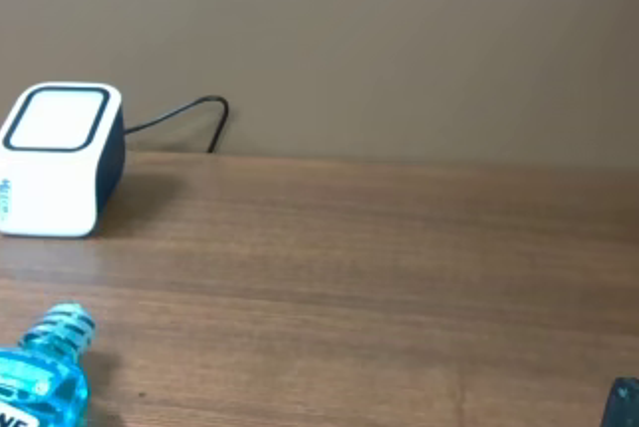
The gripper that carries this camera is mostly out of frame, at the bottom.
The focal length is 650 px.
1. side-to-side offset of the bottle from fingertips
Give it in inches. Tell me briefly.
Close to 5 in left.
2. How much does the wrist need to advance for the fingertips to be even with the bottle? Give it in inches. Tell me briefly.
Close to 6 in.
